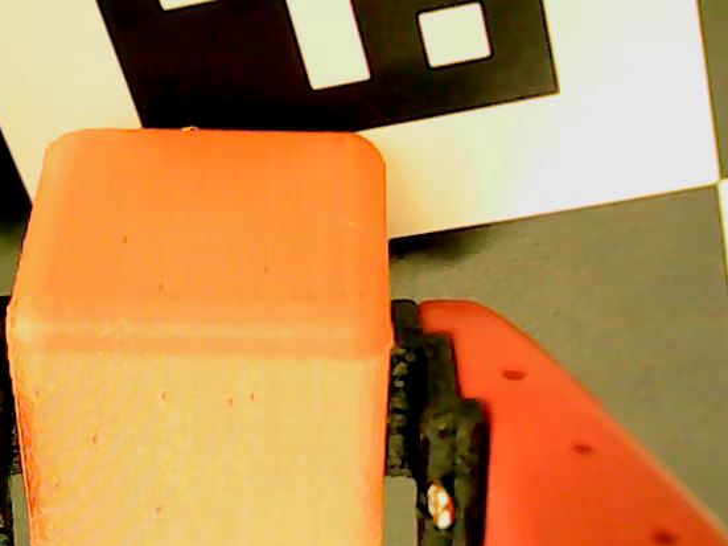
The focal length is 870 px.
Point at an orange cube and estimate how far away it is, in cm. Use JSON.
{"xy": [200, 336], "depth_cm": 10.7}
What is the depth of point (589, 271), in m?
0.165
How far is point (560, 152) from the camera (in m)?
0.153
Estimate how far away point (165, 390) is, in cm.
10.9
